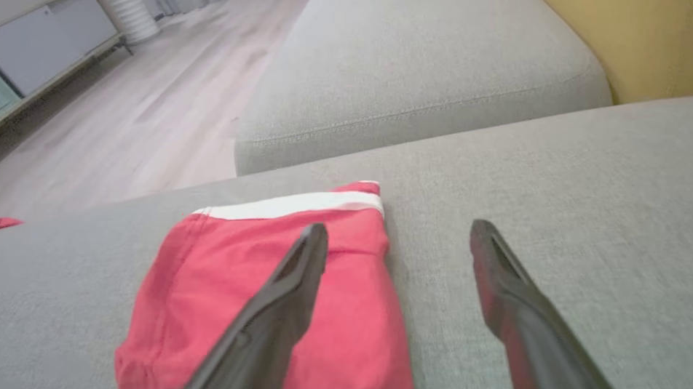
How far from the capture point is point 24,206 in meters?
1.434

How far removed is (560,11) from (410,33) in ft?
0.958

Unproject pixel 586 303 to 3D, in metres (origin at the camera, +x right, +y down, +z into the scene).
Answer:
(0.129, 0.059, 0.176)

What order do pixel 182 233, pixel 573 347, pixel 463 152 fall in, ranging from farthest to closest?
pixel 463 152, pixel 182 233, pixel 573 347

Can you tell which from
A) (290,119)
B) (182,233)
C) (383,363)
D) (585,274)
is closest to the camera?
(383,363)

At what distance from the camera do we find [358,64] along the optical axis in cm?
55.5

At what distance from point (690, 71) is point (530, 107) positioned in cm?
17.6

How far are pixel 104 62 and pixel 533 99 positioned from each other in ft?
10.935

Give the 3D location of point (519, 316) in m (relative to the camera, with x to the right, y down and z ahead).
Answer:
(0.036, 0.026, 0.071)

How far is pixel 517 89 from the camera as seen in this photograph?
0.434m

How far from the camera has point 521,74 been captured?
43.8 centimetres

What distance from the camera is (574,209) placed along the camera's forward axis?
22.3 cm

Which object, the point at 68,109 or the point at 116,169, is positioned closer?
the point at 116,169

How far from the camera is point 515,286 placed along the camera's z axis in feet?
0.251

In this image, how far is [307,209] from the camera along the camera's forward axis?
0.828ft

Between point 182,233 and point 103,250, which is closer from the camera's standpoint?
point 182,233

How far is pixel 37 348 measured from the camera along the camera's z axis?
28.3cm

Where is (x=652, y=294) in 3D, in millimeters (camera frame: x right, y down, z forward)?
(163, 54, 168)

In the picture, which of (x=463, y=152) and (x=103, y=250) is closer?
(x=463, y=152)

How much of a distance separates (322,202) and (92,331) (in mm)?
193

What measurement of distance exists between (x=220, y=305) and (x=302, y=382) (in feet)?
0.226

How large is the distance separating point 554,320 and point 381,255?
15.0 centimetres

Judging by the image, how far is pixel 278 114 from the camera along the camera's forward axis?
54.2cm
